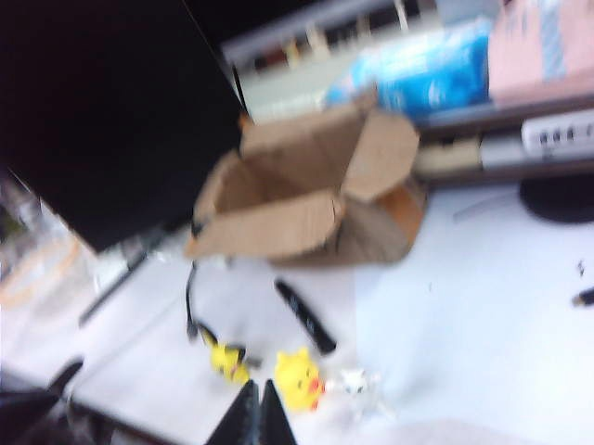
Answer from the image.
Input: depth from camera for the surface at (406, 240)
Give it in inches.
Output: 18.1
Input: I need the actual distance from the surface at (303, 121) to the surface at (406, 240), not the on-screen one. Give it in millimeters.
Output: 182
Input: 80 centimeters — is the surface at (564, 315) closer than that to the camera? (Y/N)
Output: Y
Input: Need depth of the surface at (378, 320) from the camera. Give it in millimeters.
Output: 422
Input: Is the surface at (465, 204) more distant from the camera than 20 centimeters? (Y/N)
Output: Y
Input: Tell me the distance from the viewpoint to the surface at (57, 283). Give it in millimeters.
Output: 862
